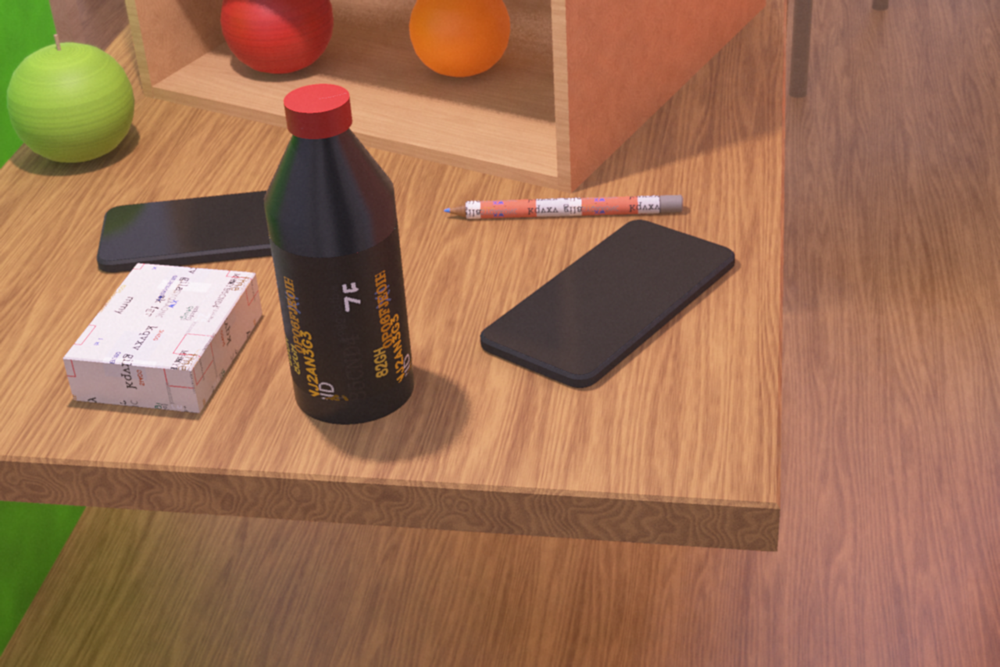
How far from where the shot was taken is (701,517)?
70.6 centimetres

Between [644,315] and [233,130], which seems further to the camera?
[233,130]

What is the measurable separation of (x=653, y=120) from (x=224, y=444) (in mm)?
405

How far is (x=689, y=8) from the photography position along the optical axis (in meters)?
1.036

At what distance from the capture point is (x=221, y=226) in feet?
3.004

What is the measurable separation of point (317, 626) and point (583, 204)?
0.735 metres

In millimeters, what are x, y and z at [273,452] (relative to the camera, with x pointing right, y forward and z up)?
(-110, 747, -58)

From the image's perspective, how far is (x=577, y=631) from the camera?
1.486 metres

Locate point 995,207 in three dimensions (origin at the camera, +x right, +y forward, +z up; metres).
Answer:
(0.677, 2.104, 0.172)

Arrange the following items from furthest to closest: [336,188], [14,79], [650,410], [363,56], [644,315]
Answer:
[363,56] → [14,79] → [644,315] → [650,410] → [336,188]

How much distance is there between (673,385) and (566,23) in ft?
0.769

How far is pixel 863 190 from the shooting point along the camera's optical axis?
216.1 centimetres

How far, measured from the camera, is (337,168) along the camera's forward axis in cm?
69.7

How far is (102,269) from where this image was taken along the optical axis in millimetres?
892

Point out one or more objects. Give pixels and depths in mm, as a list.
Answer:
- bottle [337,265]: 710 mm

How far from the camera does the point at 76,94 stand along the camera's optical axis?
964 mm

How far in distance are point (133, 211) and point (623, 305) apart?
0.316 meters

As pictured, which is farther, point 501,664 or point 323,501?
point 501,664
